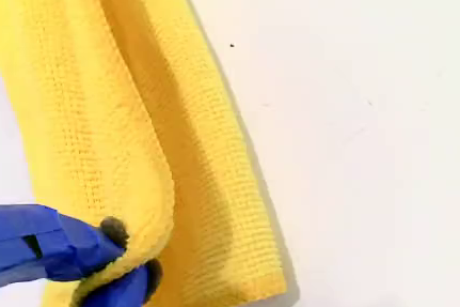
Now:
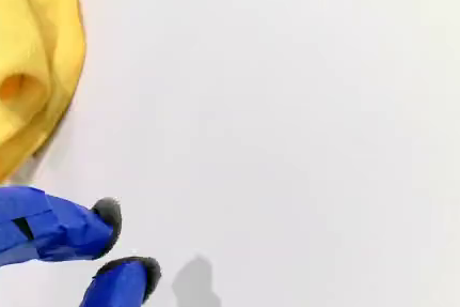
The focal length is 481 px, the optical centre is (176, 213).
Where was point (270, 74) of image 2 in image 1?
out of view
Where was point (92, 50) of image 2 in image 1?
out of view
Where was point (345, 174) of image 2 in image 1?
out of view
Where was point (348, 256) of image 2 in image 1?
out of view
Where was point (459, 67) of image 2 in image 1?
out of view
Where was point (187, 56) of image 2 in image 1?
out of view
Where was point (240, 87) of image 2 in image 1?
out of view
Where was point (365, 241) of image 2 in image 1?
out of view
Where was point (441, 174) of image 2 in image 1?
out of view
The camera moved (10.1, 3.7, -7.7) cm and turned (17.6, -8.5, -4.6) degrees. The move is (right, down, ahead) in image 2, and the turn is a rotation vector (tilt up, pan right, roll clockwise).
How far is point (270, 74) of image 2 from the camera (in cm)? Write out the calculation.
In image 1: out of view, so can't triangulate
Depth ≈ 14.7 cm
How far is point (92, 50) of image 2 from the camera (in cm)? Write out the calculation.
In image 1: out of view, so can't triangulate
Depth ≈ 24.8 cm
